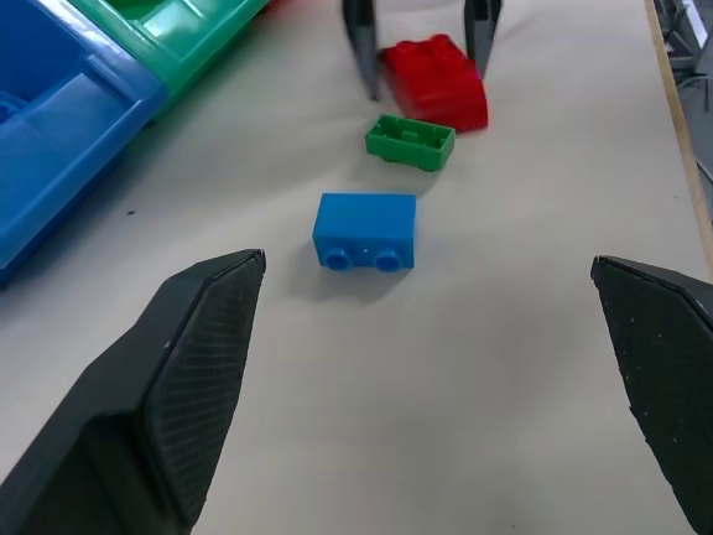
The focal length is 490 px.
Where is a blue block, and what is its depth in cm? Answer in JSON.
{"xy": [362, 230], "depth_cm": 15.5}
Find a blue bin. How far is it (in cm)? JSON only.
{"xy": [78, 95], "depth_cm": 16.9}
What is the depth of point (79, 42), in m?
0.173
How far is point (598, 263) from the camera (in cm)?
10.2
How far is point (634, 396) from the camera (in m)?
0.085
